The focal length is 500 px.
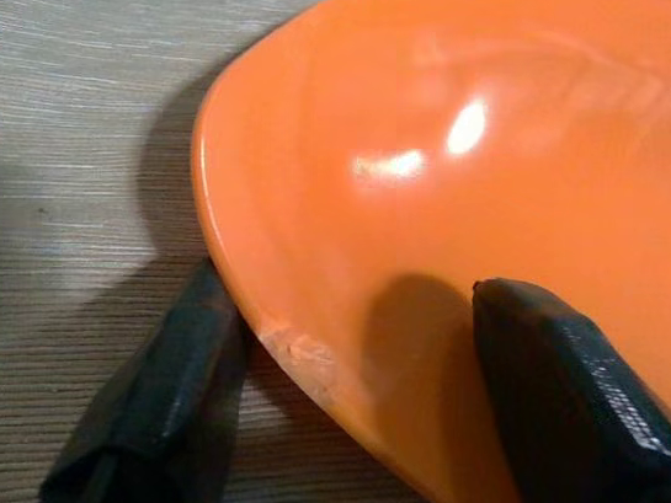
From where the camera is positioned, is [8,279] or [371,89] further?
[371,89]

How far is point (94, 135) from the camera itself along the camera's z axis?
0.125 meters

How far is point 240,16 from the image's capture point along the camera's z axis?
173 millimetres

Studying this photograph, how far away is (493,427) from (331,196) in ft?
0.190

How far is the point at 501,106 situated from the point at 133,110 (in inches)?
4.15

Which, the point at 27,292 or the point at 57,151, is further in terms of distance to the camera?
the point at 57,151

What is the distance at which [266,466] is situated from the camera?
0.082 metres

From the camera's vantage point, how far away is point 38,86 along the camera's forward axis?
13.3 centimetres

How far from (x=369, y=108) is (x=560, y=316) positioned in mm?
79

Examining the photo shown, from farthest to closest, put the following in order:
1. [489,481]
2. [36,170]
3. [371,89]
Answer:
[371,89], [36,170], [489,481]

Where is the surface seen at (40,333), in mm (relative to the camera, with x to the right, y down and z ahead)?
(-56, 16, 93)

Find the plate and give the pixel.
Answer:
(478, 185)

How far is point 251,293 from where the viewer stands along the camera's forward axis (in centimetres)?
8.5

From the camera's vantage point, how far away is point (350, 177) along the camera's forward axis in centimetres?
12.0

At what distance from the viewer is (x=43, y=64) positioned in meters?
0.139

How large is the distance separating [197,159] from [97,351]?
0.138 ft

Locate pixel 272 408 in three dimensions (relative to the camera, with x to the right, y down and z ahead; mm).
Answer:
(-11, 28, 87)

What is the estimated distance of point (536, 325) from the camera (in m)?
0.074
